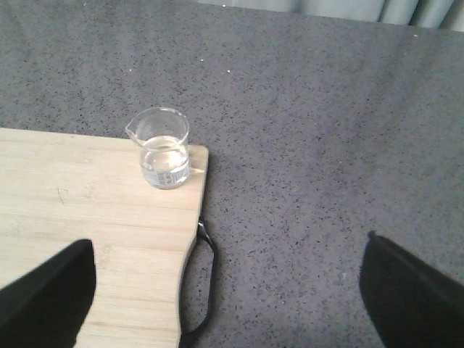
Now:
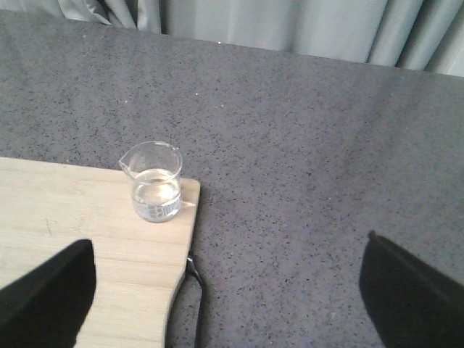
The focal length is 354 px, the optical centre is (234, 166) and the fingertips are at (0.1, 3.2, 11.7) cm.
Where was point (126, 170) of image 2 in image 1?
[133, 137]
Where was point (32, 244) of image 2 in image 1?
[45, 213]
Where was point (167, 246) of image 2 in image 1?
[178, 211]
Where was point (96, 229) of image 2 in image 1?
[106, 197]
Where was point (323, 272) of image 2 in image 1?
[334, 235]
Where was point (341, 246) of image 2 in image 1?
[351, 209]
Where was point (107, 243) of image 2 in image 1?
[118, 210]
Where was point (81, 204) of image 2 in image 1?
[91, 173]
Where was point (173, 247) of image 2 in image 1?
[184, 213]
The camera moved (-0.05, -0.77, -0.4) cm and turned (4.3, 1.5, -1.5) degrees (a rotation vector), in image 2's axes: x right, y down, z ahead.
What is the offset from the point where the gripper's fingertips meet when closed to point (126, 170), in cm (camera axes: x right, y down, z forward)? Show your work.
Same point in image 1: (133, 137)
Lens distortion: small
Without the rotation = (133, 137) rotated by (-4.3, -1.5, 1.5) degrees = (124, 161)
Parallax in y = 161 - 170 = -9 px, too small to triangulate
Depth by eye ~ 29.1 cm
Right of the camera = (x - centre x) * depth / focal length = (126 - 234) * 29.1 / 354 = -8.9 cm
Down from the camera = (y - centre y) * depth / focal length = (170 - 166) * 29.1 / 354 = 0.3 cm
From the fingertips = (right, down, depth) - fingertips = (-8.9, 0.3, 29.1) - (0.1, 3.2, 11.7) = (-9.0, -2.9, 17.4) cm
Between the fingers? no
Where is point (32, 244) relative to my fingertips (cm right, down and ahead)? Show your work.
Same point in image 1: (45, 213)
Lens distortion: small
Without the rotation = (45, 213) rotated by (-4.3, -1.5, 1.5) degrees = (29, 236)
Parallax in y = 236 - 244 = -8 px, too small to triangulate
Depth by eye ~ 30.1 cm
Right of the camera ~ -16.9 cm
Down from the camera ~ 6.6 cm
From the fingertips = (right, down, depth) - fingertips = (-16.9, 6.6, 30.1) - (0.1, 3.2, 11.7) = (-17.0, 3.4, 18.4) cm
Between the fingers? no
